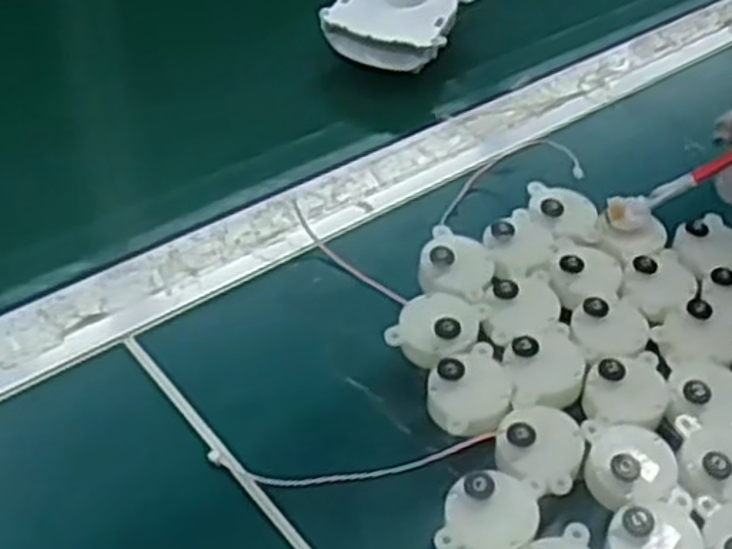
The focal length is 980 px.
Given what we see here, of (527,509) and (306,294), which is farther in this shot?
(306,294)

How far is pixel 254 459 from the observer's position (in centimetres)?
37.5

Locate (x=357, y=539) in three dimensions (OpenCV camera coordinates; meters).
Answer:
(-0.003, 0.096, 0.355)

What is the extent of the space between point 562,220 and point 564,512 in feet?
0.49

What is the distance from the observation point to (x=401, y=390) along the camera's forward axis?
1.310 feet

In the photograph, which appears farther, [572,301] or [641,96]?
[641,96]

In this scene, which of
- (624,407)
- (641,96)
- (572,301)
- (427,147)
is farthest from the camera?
(641,96)

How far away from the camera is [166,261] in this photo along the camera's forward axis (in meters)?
0.45

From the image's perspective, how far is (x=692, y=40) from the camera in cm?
61.2

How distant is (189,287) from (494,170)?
0.17 m

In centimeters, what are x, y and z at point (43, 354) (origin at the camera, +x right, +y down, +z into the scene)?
(-13.0, 3.2, 40.5)

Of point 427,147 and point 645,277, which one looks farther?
point 427,147

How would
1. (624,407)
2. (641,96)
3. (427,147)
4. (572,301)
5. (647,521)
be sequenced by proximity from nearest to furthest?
(647,521)
(624,407)
(572,301)
(427,147)
(641,96)

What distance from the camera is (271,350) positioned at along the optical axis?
1.363 ft

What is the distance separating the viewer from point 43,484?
36.5 cm

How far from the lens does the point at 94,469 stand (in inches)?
14.59

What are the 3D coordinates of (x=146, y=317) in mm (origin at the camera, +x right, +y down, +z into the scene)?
(-93, 18, 422)

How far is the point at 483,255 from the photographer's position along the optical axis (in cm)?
42.4

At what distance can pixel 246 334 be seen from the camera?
0.42m

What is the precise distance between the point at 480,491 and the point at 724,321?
0.14 meters

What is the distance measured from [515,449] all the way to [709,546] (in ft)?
0.24

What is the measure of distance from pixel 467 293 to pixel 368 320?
0.05 meters

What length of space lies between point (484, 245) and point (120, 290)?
0.16m
